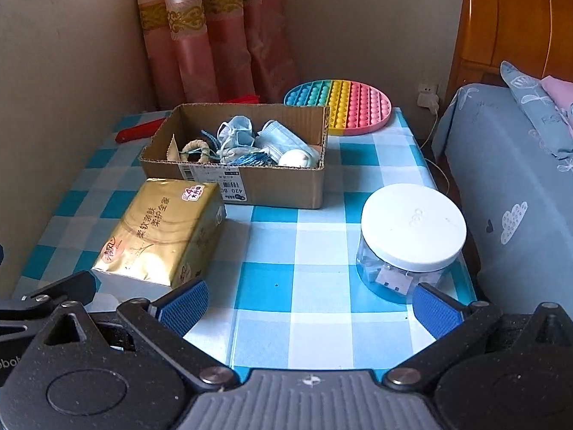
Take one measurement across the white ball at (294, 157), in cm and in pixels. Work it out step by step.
Physical size ≈ 3.7 cm
Edge pixels: (280, 157), (312, 159)
Size in pixels = √((312 − 280)² + (159 − 157)²) = 32 px
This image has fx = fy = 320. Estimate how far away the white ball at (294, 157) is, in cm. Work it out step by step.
Distance = focal length × physical size ÷ size in pixels = 320 × 3.7 ÷ 32 = 37.0 cm
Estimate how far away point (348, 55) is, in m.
1.104
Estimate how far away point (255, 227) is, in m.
0.357
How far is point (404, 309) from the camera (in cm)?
28.6
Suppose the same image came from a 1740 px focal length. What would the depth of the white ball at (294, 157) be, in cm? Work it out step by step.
Distance = focal length × physical size ÷ size in pixels = 1740 × 3.7 ÷ 32 = 201.2 cm
